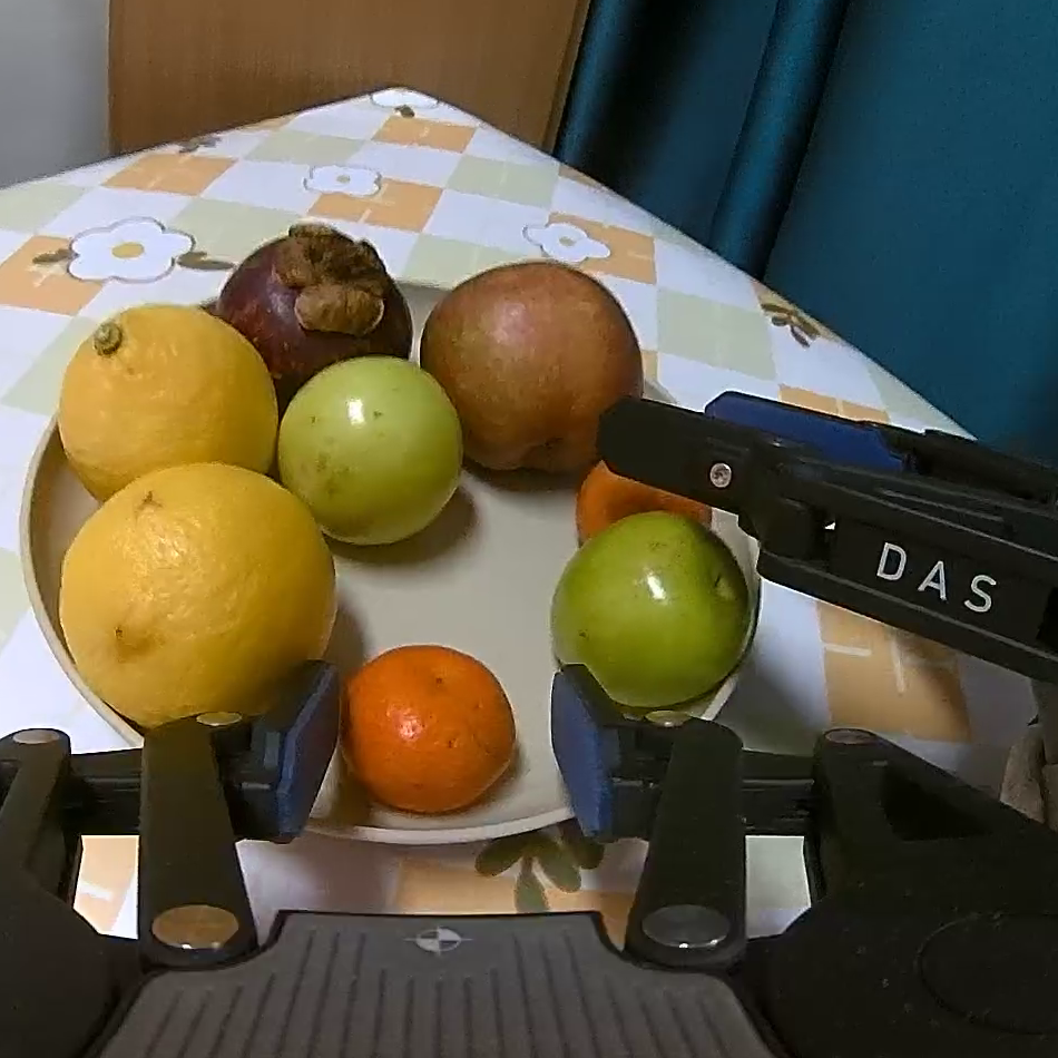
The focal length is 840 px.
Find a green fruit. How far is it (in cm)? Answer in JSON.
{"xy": [652, 604], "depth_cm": 16.2}
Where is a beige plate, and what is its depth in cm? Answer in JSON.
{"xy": [471, 584], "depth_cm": 20.6}
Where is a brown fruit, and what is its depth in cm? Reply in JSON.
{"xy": [527, 346], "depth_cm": 20.7}
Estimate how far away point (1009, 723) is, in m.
0.199
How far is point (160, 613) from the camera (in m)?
0.134
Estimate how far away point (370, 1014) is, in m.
0.051
